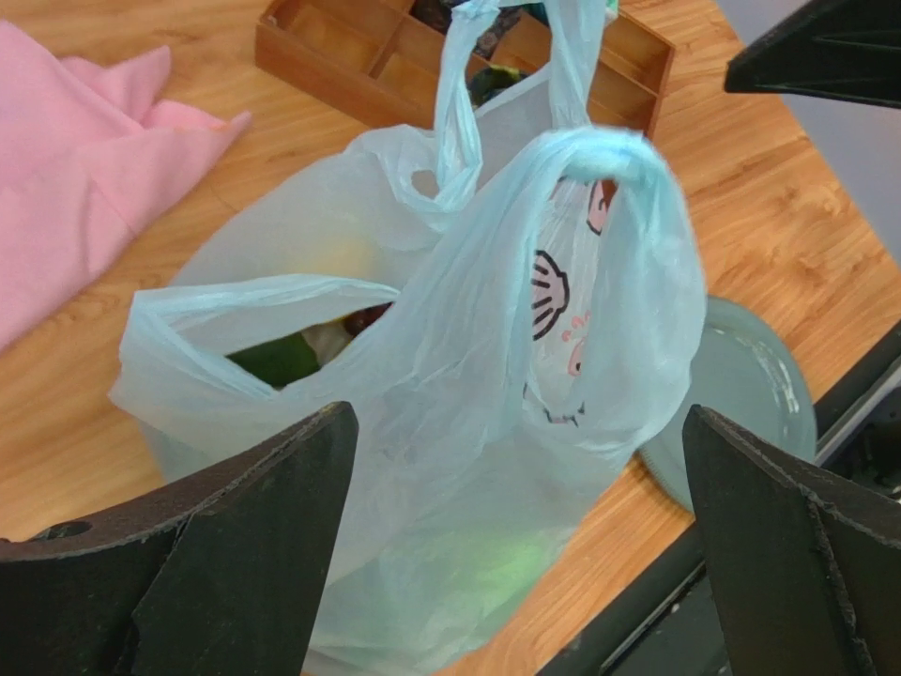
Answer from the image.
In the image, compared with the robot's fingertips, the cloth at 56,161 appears higher.
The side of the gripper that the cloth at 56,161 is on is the left.
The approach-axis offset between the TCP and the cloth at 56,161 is 25.8 cm.
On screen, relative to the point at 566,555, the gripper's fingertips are higher.
